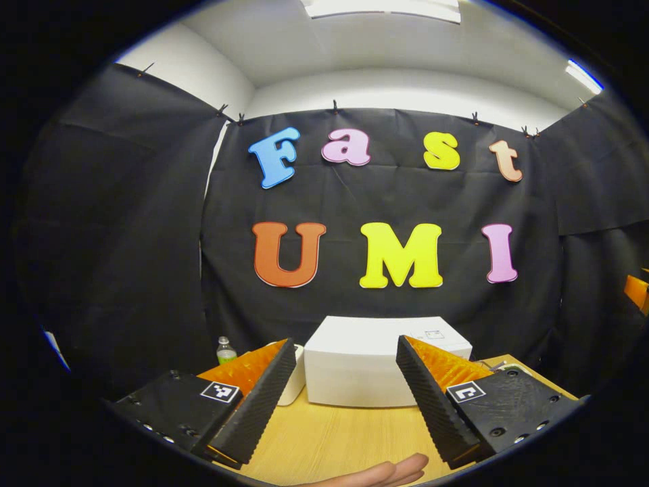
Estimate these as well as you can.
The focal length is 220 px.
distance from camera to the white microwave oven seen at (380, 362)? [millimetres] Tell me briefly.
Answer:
388 millimeters or so.
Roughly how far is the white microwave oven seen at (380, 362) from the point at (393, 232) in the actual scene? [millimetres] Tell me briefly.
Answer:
Estimated: 596 millimeters.
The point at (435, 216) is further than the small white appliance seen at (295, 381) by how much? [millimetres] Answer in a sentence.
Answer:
That's about 370 millimeters.
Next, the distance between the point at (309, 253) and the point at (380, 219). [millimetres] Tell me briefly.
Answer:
Roughly 330 millimeters.
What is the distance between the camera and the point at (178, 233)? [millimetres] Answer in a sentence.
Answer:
I'd estimate 768 millimeters.
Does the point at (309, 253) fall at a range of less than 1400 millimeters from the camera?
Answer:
Yes
